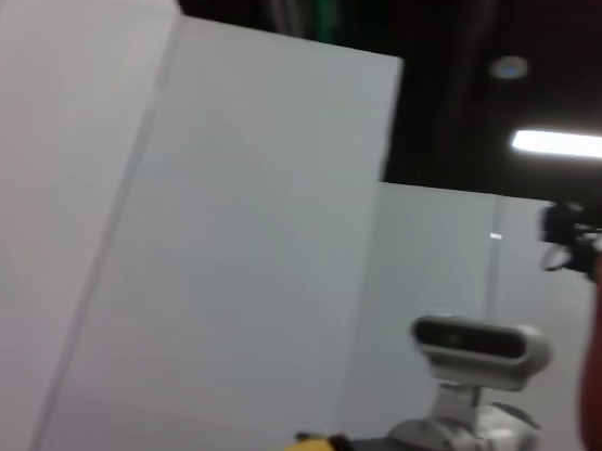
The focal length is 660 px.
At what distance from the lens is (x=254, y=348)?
845 mm

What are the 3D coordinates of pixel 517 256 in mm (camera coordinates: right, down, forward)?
(455, 65, 1385)

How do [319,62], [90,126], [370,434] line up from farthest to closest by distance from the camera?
[370,434]
[319,62]
[90,126]

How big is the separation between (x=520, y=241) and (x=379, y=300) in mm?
327

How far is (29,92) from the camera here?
71.8 centimetres

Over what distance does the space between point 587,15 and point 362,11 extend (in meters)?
0.93

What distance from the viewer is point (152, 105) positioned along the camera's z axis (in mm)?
989

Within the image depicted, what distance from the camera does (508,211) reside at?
1.42 meters

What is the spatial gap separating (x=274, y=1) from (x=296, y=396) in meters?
1.91

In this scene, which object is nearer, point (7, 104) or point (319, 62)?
point (7, 104)

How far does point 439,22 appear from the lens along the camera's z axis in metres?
2.91

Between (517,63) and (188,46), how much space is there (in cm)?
227.6

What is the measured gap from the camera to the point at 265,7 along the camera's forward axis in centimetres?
250.4

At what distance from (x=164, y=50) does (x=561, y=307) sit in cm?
91.6

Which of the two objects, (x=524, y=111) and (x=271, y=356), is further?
(x=524, y=111)

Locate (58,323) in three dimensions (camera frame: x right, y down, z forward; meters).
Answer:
(-0.295, 0.120, 0.813)

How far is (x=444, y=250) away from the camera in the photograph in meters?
1.40

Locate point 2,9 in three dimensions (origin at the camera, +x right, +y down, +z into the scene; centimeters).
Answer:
(-29.4, -21.4, 66.6)

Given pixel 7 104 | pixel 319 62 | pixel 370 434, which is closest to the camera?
pixel 7 104

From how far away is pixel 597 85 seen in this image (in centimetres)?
294.3

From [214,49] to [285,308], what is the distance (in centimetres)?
43.3

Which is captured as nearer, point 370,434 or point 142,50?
point 142,50

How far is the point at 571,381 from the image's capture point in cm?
129.5
